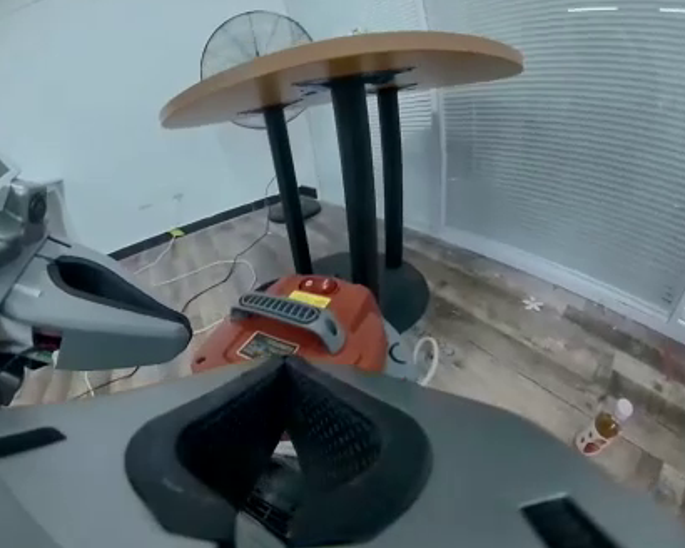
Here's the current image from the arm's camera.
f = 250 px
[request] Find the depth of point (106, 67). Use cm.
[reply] 83.0cm
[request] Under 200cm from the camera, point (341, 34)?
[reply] yes
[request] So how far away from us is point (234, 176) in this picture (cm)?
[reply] 177.6cm
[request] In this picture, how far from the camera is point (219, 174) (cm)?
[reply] 169.3cm
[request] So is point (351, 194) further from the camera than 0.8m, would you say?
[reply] no
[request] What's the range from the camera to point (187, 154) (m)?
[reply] 1.469m
